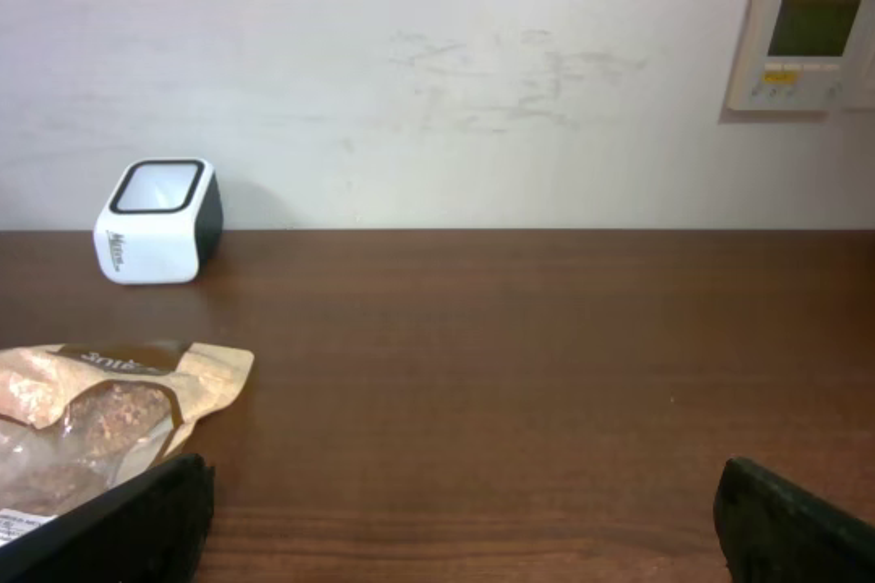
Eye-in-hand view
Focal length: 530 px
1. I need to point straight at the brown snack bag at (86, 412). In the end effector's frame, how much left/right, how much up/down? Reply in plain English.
Aligning the claw with the brown snack bag at (86, 412) in the tool frame takes 21.7 cm to the left and 11.7 cm down.
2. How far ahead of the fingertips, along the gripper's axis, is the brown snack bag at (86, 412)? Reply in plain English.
Projected onto the approach axis, the distance from the fingertips to the brown snack bag at (86, 412) comes to 16.9 cm.
